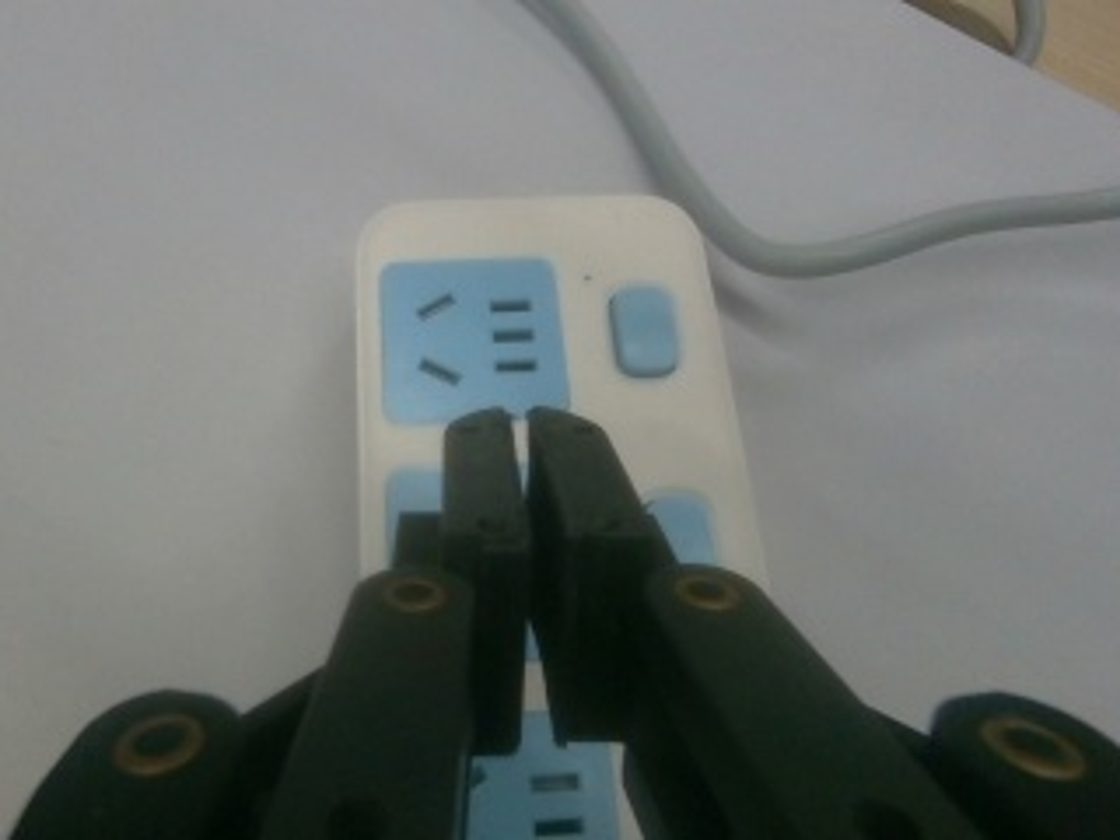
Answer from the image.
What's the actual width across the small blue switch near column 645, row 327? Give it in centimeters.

1.2cm.

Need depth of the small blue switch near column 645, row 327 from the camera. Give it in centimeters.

14.8cm.

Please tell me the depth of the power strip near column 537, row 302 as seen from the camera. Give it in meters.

0.149m.

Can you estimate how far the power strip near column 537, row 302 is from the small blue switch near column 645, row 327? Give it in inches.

0.8in.

